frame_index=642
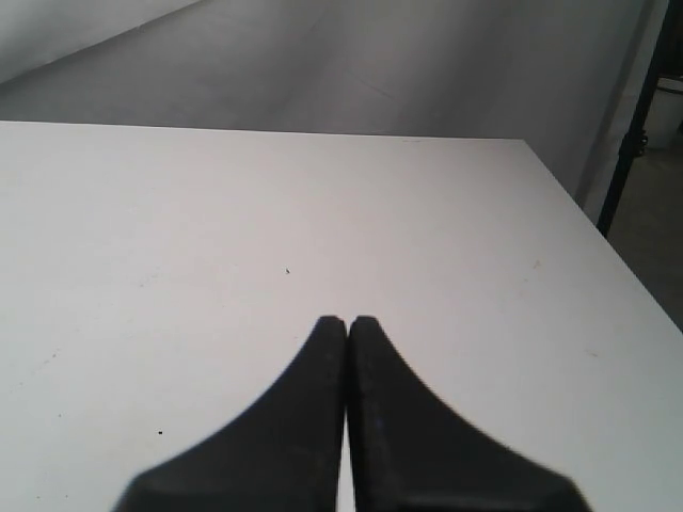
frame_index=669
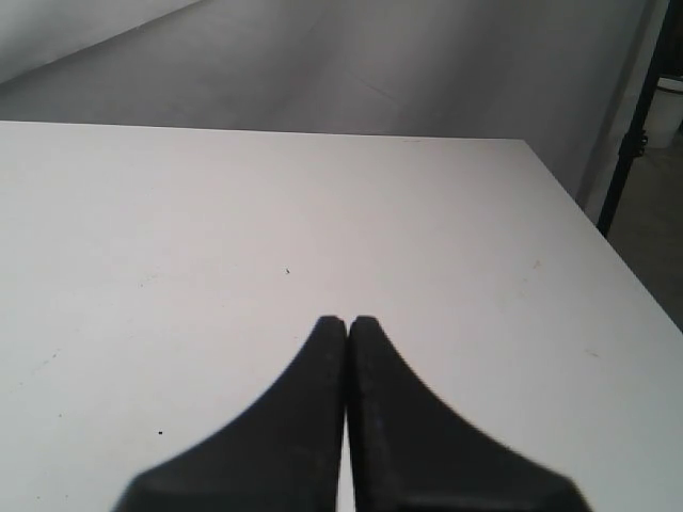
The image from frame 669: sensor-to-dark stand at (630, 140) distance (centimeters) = 88.1
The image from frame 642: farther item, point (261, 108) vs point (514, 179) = point (261, 108)
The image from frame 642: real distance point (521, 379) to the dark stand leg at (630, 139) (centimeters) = 68.2
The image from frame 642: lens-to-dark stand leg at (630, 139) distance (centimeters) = 87.9
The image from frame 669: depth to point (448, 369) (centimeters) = 36.2
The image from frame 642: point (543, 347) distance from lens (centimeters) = 38.5
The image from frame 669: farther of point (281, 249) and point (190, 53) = point (190, 53)
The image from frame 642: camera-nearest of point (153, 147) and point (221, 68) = point (153, 147)
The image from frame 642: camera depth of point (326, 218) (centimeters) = 50.8
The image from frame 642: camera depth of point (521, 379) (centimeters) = 35.9
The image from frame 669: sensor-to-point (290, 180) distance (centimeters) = 56.4
